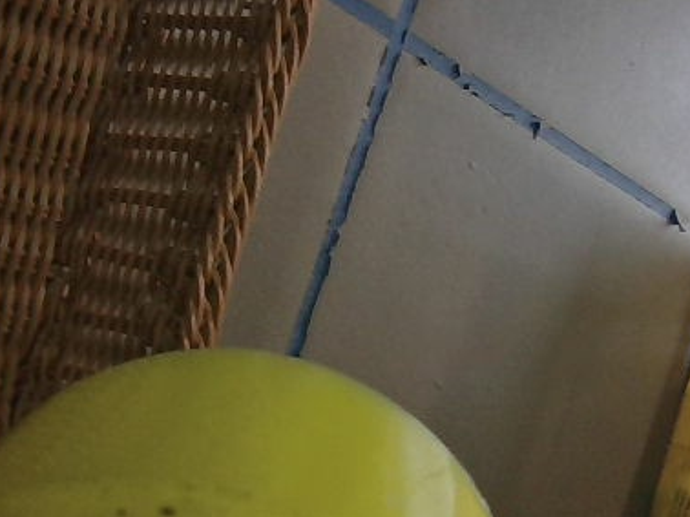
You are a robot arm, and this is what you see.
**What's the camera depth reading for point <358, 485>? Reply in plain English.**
11.8cm.

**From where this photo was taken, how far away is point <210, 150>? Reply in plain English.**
About 30.6cm from the camera.

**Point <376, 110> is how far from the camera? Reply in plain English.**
Point <376, 110> sits about 42.6cm away.

